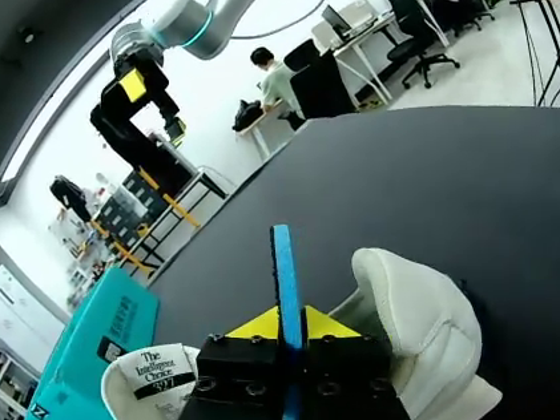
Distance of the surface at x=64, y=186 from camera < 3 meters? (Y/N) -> Y
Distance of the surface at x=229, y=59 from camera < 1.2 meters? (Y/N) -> N
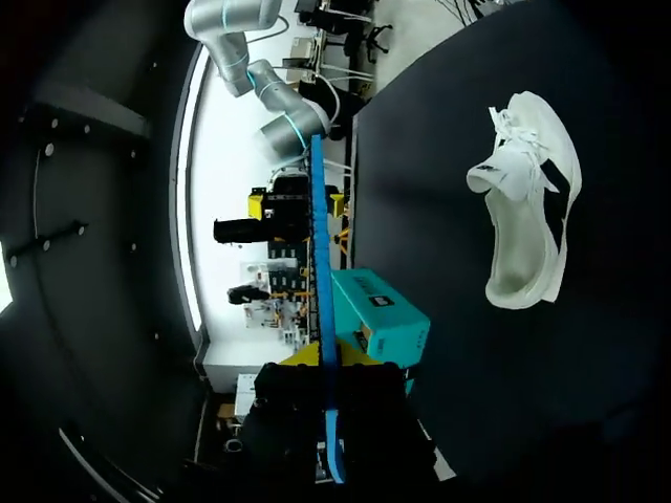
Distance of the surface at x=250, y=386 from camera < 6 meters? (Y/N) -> Y
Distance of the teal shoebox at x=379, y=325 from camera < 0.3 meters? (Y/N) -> N
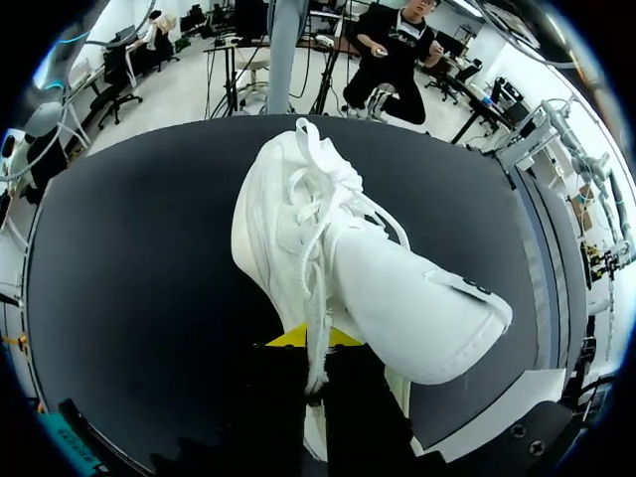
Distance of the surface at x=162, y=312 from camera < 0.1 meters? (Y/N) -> N
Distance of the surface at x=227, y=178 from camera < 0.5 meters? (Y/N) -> Y
